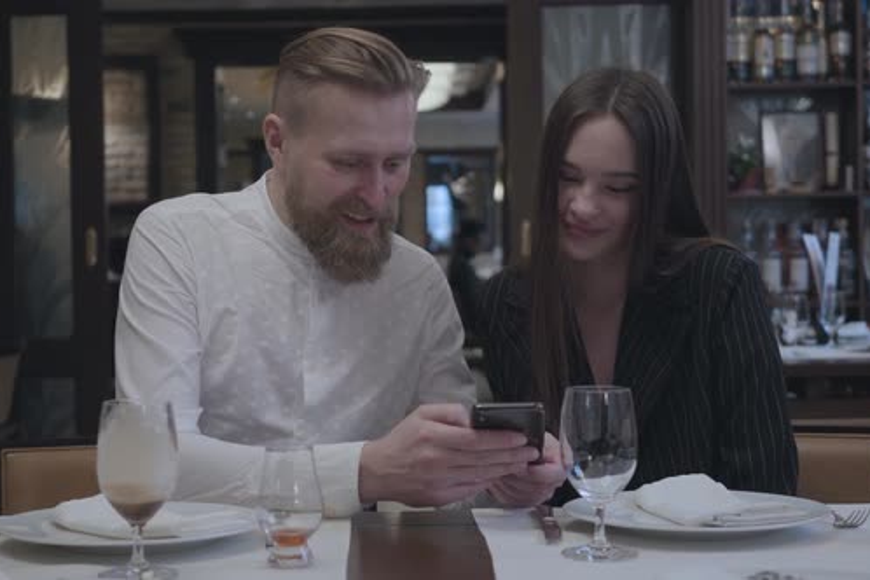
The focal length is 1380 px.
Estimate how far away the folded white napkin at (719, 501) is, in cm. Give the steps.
Edge pixels: (637, 506), (807, 511)
Real size ~ 19.5 cm
Apparent size = sqrt((807 - 637)**2 + (511 - 506)**2) = 170 px
Distance = focal length * real size / apparent size = 1380 * 19.5 / 170 = 158.3 cm
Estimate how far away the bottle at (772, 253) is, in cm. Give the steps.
Edge pixels: (771, 221), (771, 293)
Real size ~ 33.1 cm
Apparent size = 293 - 221 = 72 px
Distance = focal length * real size / apparent size = 1380 * 33.1 / 72 = 634.4 cm
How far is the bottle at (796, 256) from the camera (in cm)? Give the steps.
Edge pixels: (797, 221), (798, 291)
Real size ~ 32.0 cm
Apparent size = sqrt((798 - 797)**2 + (291 - 221)**2) = 70 px
Distance = focal length * real size / apparent size = 1380 * 32.0 / 70 = 630.9 cm
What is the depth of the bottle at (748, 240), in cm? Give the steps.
Edge pixels: (748, 218), (750, 258)
Real size ~ 19.5 cm
Apparent size = sqrt((750 - 748)**2 + (258 - 218)**2) = 40 px
Distance = focal length * real size / apparent size = 1380 * 19.5 / 40 = 672.8 cm
